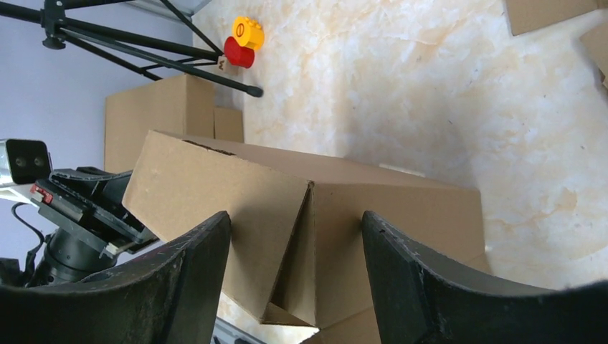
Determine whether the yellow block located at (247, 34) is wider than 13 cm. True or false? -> false
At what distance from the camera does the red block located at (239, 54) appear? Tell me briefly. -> Depth: 55.6 cm.
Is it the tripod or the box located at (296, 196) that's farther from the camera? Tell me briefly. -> The tripod is deeper.
